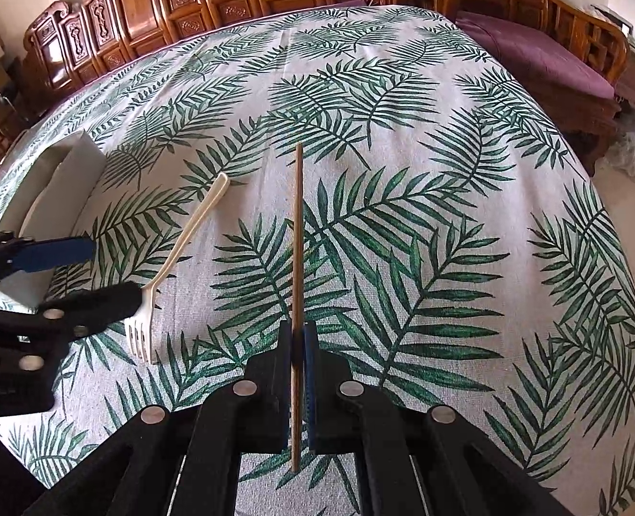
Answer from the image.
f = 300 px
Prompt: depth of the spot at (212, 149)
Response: 10in

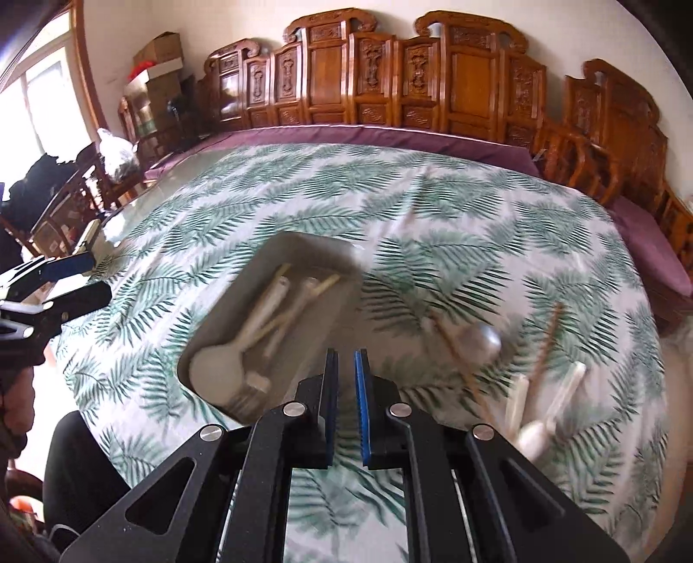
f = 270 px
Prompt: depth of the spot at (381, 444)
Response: 3in

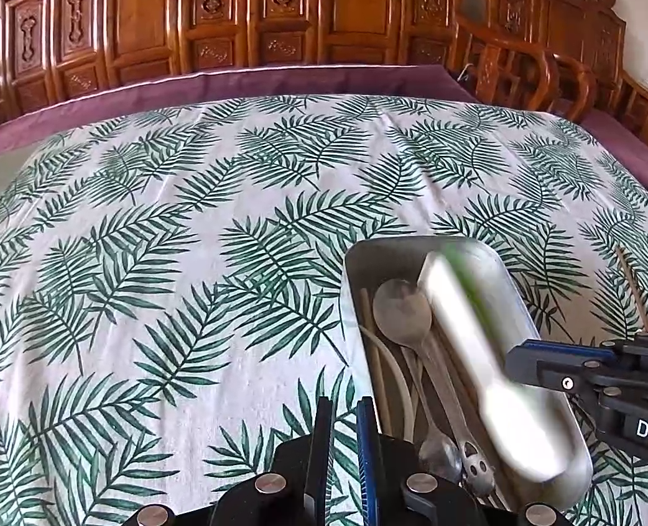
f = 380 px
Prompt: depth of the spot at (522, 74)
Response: 32in

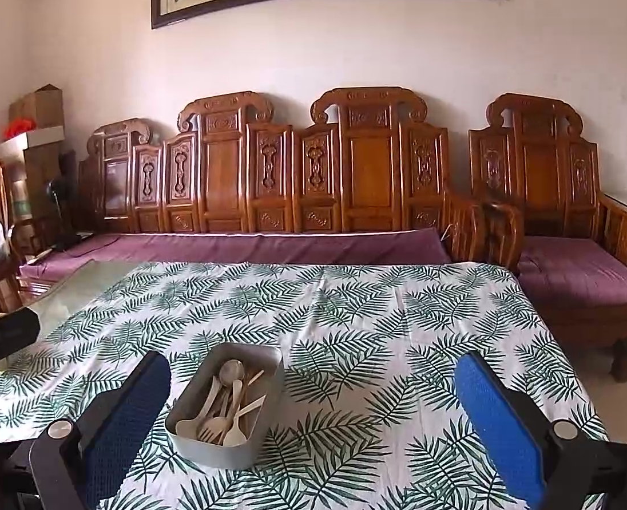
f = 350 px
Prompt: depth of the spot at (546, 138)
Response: 52in

